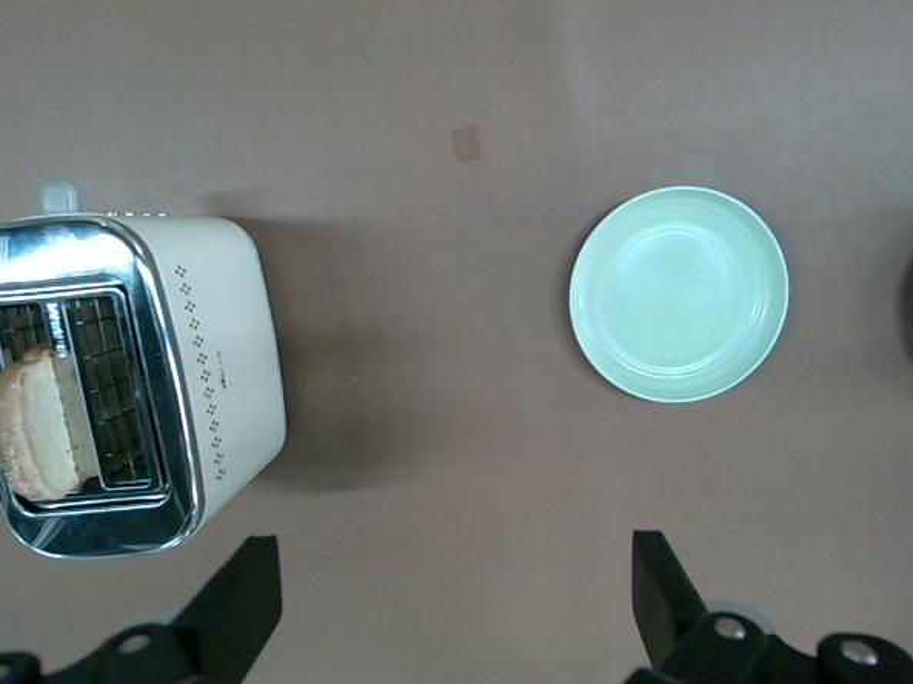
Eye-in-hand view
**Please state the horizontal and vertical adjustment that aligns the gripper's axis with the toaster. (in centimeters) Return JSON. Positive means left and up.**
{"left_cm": 20.8, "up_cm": 0.3}

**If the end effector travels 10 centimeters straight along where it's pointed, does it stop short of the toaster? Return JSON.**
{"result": true}

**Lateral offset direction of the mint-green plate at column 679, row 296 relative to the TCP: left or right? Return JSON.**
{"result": "right"}

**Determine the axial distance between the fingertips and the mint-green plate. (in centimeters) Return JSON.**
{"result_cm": 40.1}

